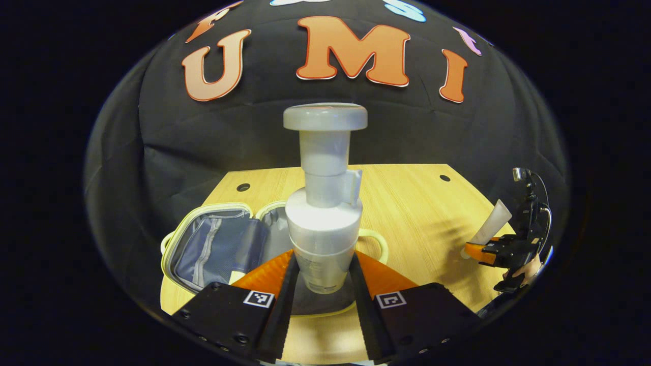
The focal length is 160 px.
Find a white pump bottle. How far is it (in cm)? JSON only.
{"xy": [324, 205], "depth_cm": 8.7}
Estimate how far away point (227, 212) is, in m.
0.399
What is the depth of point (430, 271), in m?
0.272
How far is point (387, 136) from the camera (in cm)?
57.7
